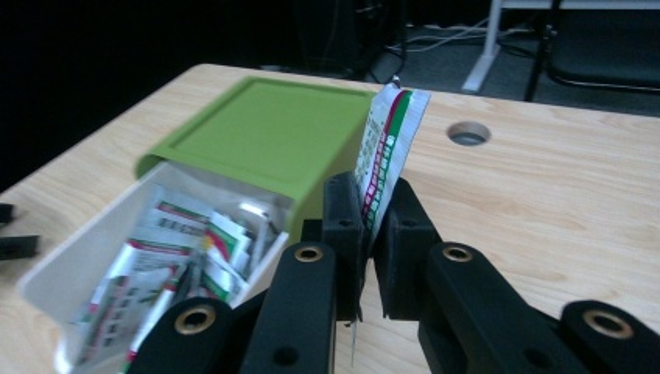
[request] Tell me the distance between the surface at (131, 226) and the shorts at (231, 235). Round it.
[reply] This photo doesn't show any shorts.
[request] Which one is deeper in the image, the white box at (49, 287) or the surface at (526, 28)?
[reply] The surface at (526, 28) sits farther back.
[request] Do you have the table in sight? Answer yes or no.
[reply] Yes
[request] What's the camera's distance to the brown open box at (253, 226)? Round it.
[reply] This photo doesn't show any brown open box.
